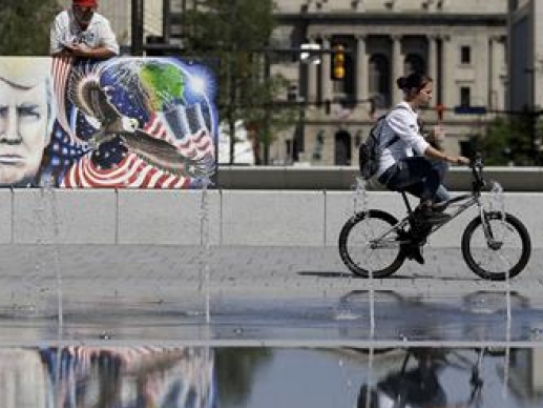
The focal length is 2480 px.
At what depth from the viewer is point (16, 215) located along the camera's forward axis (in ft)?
77.4

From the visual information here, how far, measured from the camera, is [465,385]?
11417 mm

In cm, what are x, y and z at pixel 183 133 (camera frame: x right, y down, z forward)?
(-90, -72, 2523)

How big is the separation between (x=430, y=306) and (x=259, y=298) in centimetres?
126

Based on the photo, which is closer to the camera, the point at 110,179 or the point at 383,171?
the point at 383,171

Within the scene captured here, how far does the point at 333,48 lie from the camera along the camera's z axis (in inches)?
2647

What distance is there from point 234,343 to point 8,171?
12.0m

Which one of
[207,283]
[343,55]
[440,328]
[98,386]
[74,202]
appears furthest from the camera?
[343,55]

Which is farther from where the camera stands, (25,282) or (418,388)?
(25,282)

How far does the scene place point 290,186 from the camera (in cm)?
3626

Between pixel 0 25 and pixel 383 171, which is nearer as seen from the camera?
pixel 383 171

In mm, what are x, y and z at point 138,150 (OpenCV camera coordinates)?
(-1346, -535, 25055)

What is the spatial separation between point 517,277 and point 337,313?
4.20 m

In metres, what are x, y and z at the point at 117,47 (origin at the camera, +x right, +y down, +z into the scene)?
(-1.56, -1.58, 25.12)

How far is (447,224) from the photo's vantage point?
23.4m

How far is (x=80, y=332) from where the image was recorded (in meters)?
14.1

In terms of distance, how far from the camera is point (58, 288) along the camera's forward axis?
17872mm

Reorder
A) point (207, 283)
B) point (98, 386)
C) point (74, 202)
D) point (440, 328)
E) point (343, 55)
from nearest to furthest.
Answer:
point (98, 386) → point (440, 328) → point (207, 283) → point (74, 202) → point (343, 55)

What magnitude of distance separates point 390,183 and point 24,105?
21.0 ft

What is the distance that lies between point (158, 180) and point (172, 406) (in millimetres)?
14788

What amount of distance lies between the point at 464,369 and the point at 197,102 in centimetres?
1338

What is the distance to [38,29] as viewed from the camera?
6704 cm

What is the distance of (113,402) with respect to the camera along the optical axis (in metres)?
10.6
